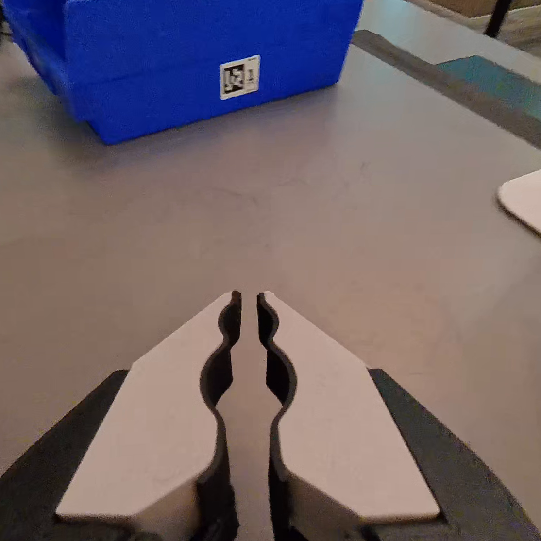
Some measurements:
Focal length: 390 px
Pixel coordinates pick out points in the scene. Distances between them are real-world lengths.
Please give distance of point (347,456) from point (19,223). My estimate is 29.6 cm.
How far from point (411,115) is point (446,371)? Around 30.7 cm, point to point.
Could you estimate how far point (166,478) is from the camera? The depth is 6.3 cm.
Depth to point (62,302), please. It's 23.3 cm away.
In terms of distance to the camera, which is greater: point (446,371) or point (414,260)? point (414,260)
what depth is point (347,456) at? 6.9 cm, roughly.
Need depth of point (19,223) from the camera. That's 28.2 cm.
